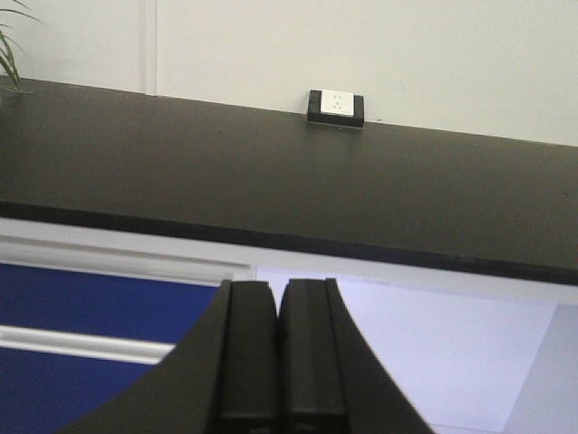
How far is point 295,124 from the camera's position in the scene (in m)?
1.106

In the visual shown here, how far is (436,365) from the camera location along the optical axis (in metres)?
1.110

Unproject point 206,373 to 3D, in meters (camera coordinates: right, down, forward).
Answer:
(-0.013, 0.032, 0.082)

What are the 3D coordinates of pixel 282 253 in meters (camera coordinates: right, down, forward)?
(0.006, 0.072, 0.580)

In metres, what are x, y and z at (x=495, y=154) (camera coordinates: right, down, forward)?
(0.513, -0.104, 1.059)

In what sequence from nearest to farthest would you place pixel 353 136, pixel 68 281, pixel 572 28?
pixel 68 281 < pixel 353 136 < pixel 572 28

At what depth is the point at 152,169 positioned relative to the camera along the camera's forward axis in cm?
71.3

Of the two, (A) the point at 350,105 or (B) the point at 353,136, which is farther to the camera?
(A) the point at 350,105

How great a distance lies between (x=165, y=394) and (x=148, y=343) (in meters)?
0.651

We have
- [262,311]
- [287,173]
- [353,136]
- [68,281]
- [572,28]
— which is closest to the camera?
[262,311]

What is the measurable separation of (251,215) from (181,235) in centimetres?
9.6

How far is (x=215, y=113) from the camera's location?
111.0cm

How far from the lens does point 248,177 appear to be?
0.730 meters

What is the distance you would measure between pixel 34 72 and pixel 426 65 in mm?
1044

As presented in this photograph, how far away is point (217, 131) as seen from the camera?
0.959 metres

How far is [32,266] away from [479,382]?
3.427 ft

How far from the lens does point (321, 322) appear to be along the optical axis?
10.2 cm

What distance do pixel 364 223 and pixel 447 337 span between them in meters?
0.615

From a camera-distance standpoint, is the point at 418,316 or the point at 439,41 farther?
the point at 439,41

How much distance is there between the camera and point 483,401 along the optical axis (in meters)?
1.147

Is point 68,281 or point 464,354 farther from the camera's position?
point 464,354

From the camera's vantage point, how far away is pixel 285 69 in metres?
1.189

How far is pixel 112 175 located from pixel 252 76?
0.629 m
